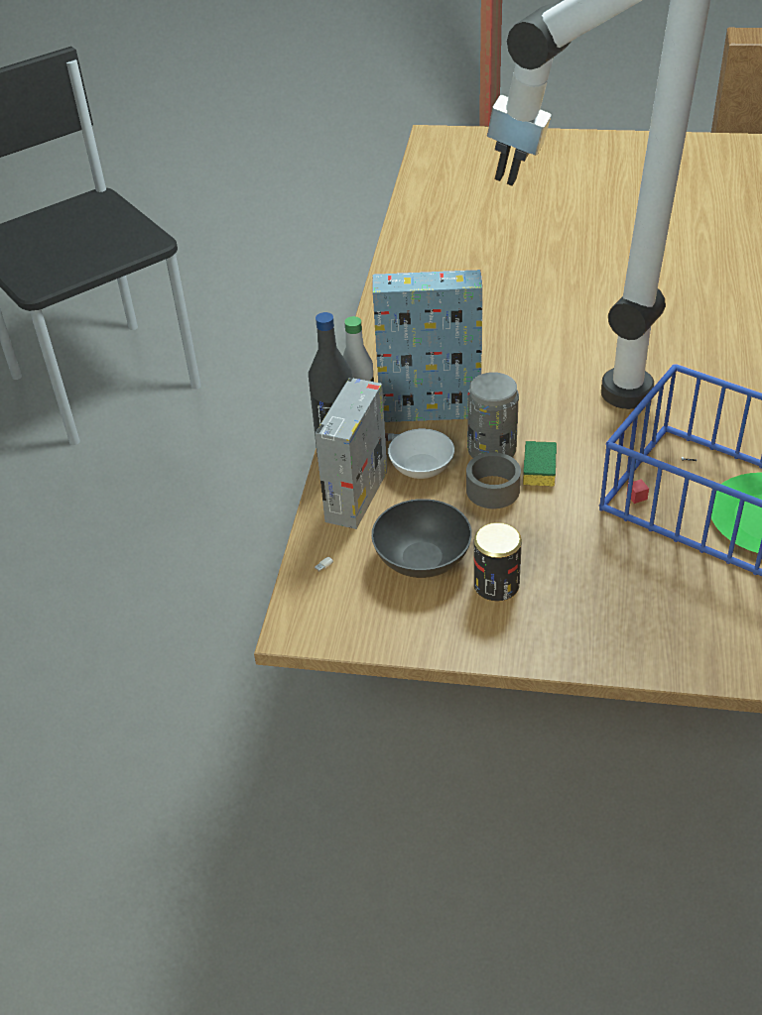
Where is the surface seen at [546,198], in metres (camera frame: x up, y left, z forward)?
(0.736, -0.394, 2.788)

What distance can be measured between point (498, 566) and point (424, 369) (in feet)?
1.56

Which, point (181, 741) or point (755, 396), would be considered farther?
point (181, 741)

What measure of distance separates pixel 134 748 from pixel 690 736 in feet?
3.76

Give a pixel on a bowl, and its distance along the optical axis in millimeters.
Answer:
(421,453), 2133 millimeters

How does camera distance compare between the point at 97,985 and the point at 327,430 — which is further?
the point at 97,985

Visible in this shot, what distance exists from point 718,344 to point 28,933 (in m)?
1.74

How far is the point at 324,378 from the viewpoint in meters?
1.99

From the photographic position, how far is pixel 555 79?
4.67 m

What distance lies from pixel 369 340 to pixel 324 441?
1.879ft

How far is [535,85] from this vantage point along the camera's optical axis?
1.90 m

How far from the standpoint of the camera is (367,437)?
1.96m

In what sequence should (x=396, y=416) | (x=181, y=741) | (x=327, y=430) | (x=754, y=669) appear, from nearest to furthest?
(x=754, y=669), (x=327, y=430), (x=396, y=416), (x=181, y=741)

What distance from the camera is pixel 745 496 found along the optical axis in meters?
1.80

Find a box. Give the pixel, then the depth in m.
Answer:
(428, 342), 2.083 m

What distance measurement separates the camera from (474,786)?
232.9cm

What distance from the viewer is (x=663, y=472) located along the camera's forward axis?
2.07m

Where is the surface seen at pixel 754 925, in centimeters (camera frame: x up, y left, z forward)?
(-74.8, -66.8, 209.4)

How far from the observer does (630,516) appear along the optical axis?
1.98m
